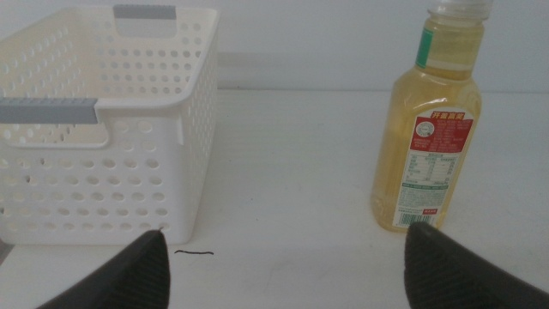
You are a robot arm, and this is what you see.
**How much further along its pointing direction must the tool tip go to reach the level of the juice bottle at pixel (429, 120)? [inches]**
6.3in.

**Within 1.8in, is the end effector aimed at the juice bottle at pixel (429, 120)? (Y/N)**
N.

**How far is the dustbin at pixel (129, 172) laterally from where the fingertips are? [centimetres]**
Left 10.7cm.

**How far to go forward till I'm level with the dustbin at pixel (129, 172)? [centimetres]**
15.4cm.

